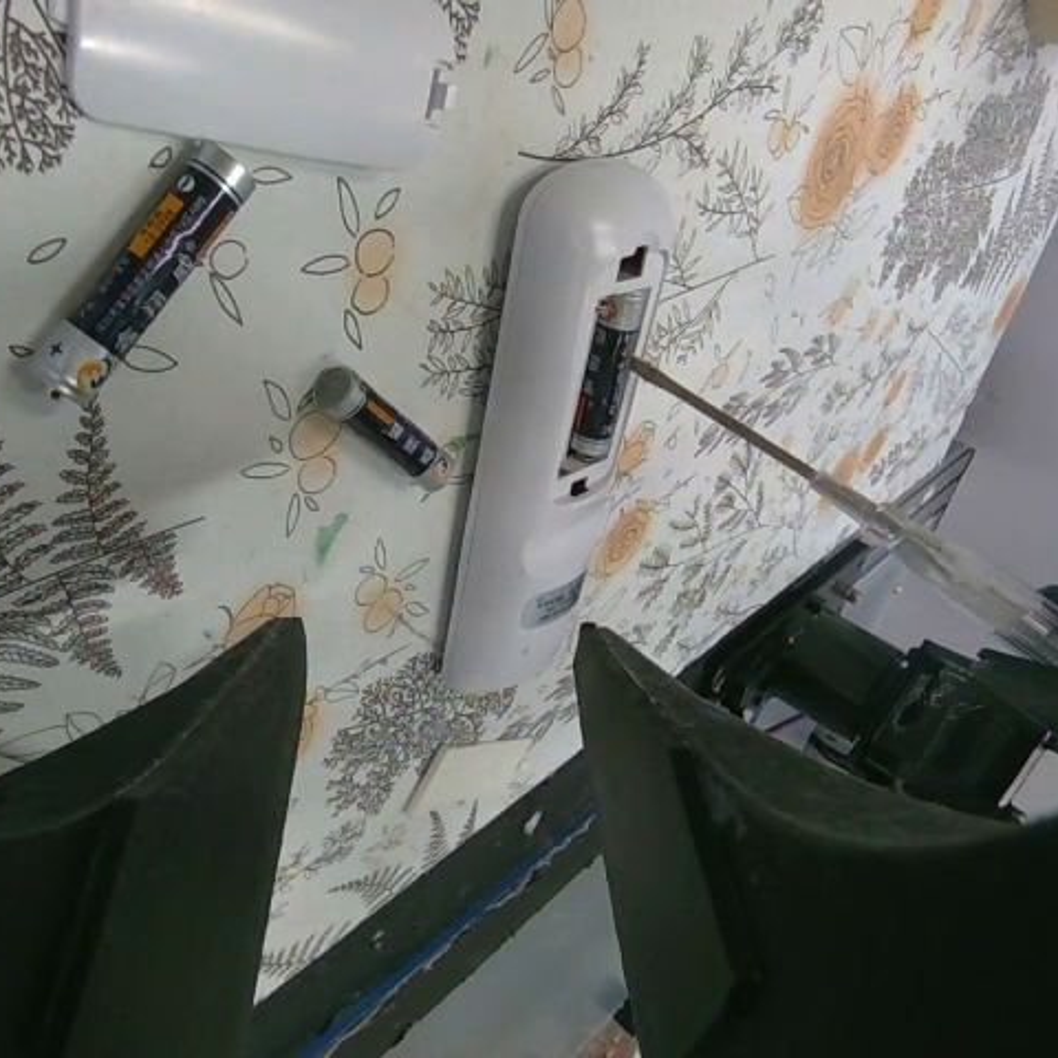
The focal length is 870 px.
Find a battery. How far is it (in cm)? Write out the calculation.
Position in the image: (212, 186)
Endpoints: (49, 393), (234, 159)
Apparent size = √((234 − 49)² + (393 − 159)²) = 298 px
Real size ≈ 4.2 cm
Depth = focal length × real size ÷ apparent size = 870 × 4.2 ÷ 298 = 12.3 cm
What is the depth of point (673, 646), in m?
0.396
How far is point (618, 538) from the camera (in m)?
0.298
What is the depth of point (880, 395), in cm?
44.2
